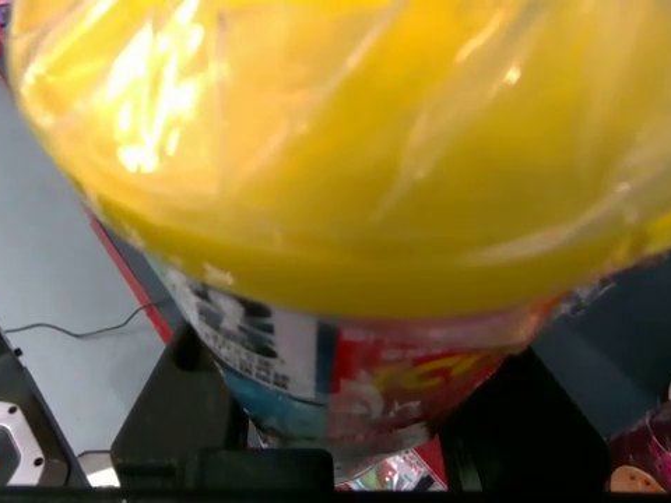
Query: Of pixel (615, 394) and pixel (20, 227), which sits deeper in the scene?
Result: pixel (20, 227)
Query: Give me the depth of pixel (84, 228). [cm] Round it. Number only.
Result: 146
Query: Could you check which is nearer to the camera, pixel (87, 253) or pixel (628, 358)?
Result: pixel (628, 358)
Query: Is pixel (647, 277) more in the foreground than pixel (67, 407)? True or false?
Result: True.
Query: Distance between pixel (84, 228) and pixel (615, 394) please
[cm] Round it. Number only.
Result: 151
